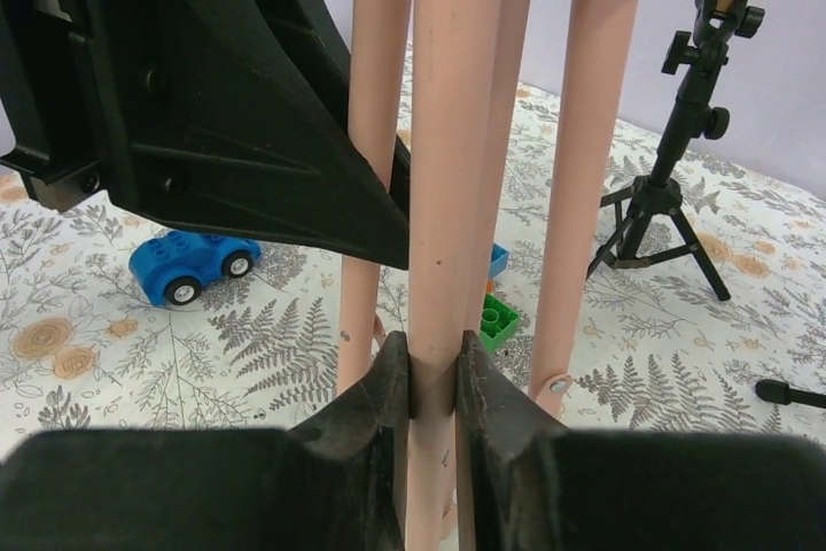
Is it true that the black stand post at (696,119) is anywhere but the left half of the image?
Options: no | yes
yes
Want the floral cloth at (68,356) closer to the image centre? Push it from which side, right or left?
Options: left | right
left
